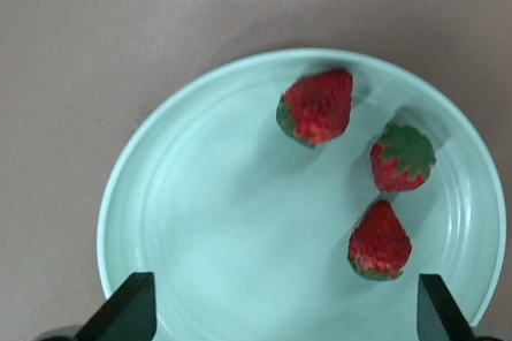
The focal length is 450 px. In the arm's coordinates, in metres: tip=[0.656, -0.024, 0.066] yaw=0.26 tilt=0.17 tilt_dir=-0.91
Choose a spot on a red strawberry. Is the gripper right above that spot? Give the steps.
Red strawberry: pixel (314, 108)
Going straight down, the gripper lands at: (287, 202)
Error right in the image: about 0.013 m
Error up in the image: about 0.054 m
Image right, in the arm's axes = (cos(yaw), sin(yaw)) = (cos(0.26), sin(0.26)) = (0.966, 0.257)
Image up, in the arm's axes = (-sin(yaw), cos(yaw)) = (-0.257, 0.966)
Move = error right * image right + error up * image up = 0.013 * (0.966, 0.257) + 0.054 * (-0.257, 0.966) = (-0.001, 0.056) m
Goal = tip + move = (0.656, -0.024) + (-0.001, 0.056) = (0.655, 0.032) m
Distance to move = sqrt((-0.001)^2 + 0.056^2) = 0.056 m
Lined up (within 0.02 m)? 0.056 >= 0.02, so no
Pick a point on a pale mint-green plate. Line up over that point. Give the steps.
Pale mint-green plate: pixel (239, 216)
Going straight down, the gripper lands at: (287, 202)
Error right in the image: about -0.024 m
Error up in the image: about -0.006 m
Image right, in the arm's axes = (cos(yaw), sin(yaw)) = (cos(0.26), sin(0.26)) = (0.966, 0.257)
Image up, in the arm's axes = (-sin(yaw), cos(yaw)) = (-0.257, 0.966)
Move = error right * image right + error up * image up = -0.024 * (0.966, 0.257) + (-0.006) * (-0.257, 0.966) = (-0.022, -0.012) m
Goal = tip + move = (0.656, -0.024) + (-0.022, -0.012) = (0.634, -0.036) m
Distance to move = sqrt((-0.022)^2 + (-0.012)^2) = 0.025 m
Lined up already (within 0.02 m)? 0.025 >= 0.02, so no
